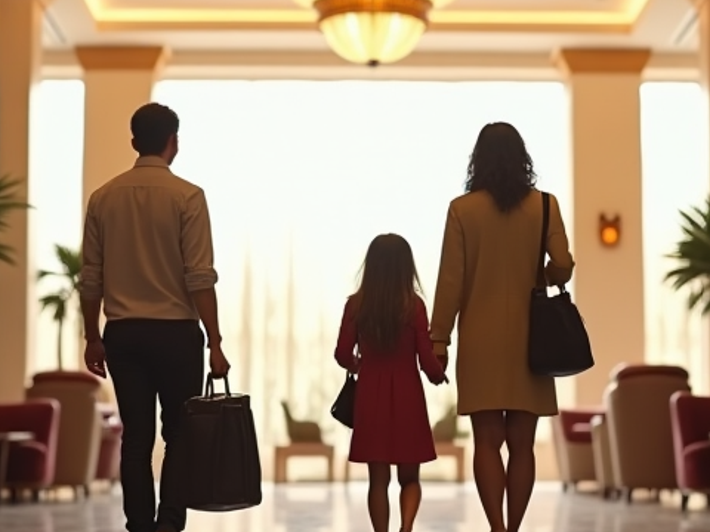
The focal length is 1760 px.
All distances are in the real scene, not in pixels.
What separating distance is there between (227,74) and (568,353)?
14353mm

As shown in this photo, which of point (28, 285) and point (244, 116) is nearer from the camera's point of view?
point (28, 285)

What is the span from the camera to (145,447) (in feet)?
19.7

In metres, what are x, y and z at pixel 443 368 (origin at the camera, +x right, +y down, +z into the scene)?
(0.29, 0.34, 5.77)

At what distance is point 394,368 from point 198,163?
14227 millimetres

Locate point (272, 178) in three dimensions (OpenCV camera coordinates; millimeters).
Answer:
(-932, -1001, 19947)

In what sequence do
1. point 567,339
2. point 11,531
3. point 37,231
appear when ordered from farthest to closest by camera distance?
point 37,231 → point 11,531 → point 567,339

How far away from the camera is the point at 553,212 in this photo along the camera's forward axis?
589cm

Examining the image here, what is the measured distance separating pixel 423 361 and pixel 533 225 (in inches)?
23.2

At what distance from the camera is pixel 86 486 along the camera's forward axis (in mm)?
13976

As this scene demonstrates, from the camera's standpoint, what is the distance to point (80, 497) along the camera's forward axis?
14.3 m

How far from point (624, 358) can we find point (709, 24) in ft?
15.2

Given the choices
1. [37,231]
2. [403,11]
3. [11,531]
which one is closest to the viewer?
[11,531]

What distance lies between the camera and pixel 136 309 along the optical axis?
592 cm

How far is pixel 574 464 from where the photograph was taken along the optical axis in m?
16.5

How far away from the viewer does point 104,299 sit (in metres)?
6.06

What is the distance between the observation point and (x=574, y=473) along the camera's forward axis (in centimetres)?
1648

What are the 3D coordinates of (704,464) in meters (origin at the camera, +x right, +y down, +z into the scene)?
(2.36, 1.34, 11.85)

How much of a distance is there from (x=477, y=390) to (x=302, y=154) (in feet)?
47.2

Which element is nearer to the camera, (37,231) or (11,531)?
(11,531)

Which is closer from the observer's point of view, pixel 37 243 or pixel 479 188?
pixel 479 188

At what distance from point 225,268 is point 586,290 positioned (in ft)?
13.3

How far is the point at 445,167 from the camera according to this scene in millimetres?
20003
